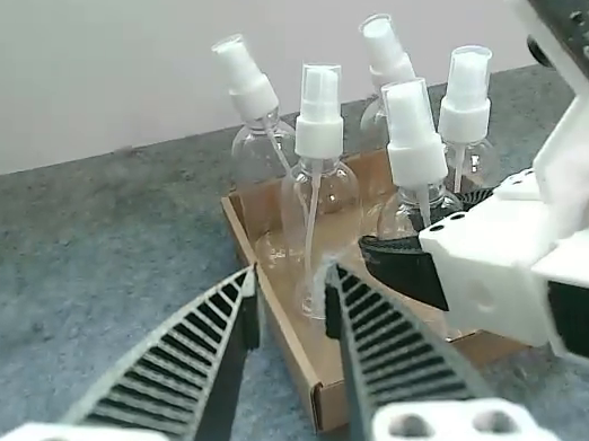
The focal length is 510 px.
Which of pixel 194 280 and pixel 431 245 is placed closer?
pixel 431 245

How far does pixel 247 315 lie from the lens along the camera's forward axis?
0.405ft

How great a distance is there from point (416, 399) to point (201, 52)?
402 mm

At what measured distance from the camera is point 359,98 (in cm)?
50.1

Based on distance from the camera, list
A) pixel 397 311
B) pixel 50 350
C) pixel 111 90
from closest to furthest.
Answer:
pixel 397 311, pixel 50 350, pixel 111 90

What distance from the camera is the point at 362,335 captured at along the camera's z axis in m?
0.104

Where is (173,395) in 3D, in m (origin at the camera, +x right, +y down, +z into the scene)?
(-0.021, 0.031, 0.090)

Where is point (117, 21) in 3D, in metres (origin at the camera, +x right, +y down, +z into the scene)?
(-0.142, -0.159, 0.402)

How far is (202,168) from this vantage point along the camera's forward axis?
0.433 m

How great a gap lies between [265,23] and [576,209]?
13.15 inches

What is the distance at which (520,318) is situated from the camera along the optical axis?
6.18 inches

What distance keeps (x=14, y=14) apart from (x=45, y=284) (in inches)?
8.24

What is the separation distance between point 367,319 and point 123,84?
0.388 meters

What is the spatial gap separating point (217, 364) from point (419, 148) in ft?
0.484

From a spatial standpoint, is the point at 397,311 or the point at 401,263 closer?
the point at 397,311

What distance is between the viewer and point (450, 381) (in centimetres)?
8.8

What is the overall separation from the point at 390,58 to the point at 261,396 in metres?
0.191

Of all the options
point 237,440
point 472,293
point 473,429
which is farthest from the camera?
point 237,440

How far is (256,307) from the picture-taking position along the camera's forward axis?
12.6cm

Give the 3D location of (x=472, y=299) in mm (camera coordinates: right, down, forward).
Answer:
(59, 26, 172)

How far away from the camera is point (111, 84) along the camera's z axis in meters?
0.430

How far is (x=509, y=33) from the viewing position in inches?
19.73

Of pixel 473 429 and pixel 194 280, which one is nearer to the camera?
pixel 473 429
